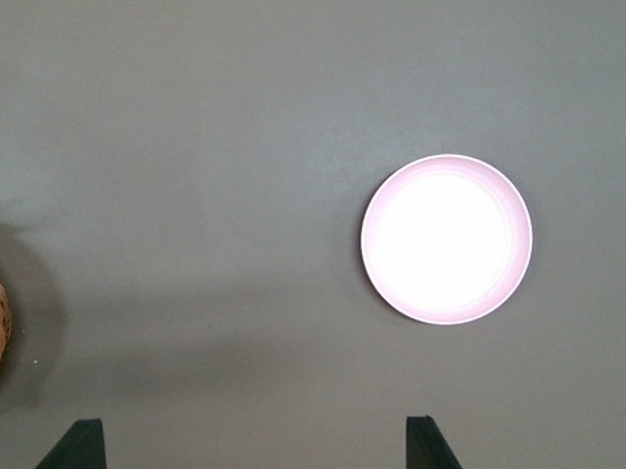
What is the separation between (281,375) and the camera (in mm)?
626

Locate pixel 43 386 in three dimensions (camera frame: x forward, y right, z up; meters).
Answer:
(0.622, -0.338, -0.191)

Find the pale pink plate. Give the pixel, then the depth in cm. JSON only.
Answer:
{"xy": [448, 239], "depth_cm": 61.8}

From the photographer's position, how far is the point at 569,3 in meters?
0.615

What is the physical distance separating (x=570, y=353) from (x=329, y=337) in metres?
0.293

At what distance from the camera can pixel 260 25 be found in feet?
2.001

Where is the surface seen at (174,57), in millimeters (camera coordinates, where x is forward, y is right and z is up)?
(609, -167, 212)

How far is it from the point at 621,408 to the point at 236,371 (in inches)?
18.55

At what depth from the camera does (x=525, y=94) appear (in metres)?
0.618

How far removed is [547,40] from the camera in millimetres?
616

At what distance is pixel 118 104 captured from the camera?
2.002ft

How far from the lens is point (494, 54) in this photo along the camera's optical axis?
616 millimetres

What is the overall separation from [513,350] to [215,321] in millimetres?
364

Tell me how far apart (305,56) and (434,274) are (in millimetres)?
302

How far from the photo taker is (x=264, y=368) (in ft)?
2.052
